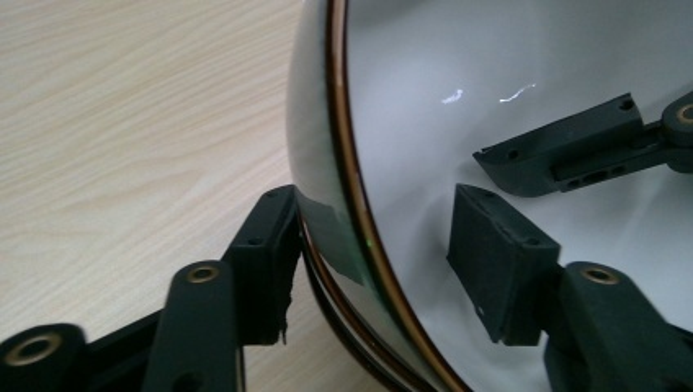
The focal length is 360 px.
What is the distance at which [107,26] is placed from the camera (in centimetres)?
25.5

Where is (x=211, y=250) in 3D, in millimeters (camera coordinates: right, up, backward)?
(-65, -26, -171)

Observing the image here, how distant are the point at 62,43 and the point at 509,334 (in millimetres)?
315

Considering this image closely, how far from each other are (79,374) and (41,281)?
0.467 ft

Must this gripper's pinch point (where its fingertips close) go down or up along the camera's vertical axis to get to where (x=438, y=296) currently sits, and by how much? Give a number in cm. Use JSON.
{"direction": "down", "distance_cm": 2.2}

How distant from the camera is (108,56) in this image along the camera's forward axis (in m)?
0.238

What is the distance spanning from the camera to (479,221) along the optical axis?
0.087 m

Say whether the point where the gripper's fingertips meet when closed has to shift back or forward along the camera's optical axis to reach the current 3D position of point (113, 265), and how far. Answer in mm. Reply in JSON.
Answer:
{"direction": "forward", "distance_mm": 51}

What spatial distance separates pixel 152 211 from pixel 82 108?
0.303 feet

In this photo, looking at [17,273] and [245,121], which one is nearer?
[17,273]

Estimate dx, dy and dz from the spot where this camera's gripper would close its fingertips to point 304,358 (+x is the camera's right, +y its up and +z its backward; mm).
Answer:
(-27, -61, -35)

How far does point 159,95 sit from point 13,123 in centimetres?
8.0

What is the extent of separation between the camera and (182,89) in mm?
226

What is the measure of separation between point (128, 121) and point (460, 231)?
0.204 meters

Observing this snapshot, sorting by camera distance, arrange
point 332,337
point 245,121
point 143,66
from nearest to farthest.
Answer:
1. point 332,337
2. point 245,121
3. point 143,66

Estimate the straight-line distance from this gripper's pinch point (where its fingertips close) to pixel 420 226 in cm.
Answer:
1.4

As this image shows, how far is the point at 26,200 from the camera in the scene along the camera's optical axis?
0.587 feet

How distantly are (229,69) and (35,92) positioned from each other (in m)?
0.117

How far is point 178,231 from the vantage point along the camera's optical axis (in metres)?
0.175

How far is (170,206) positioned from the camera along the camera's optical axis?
18.2cm

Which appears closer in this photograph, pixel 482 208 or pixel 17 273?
pixel 482 208

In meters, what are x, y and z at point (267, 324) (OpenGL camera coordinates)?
(-0.017, -0.028, -0.076)

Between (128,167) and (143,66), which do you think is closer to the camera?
(128,167)

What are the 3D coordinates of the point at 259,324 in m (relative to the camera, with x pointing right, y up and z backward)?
(-0.019, -0.027, -0.076)

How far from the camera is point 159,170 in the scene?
0.193 m

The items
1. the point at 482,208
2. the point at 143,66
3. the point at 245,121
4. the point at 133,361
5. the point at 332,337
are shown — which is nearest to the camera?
the point at 133,361

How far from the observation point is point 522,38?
0.320 feet
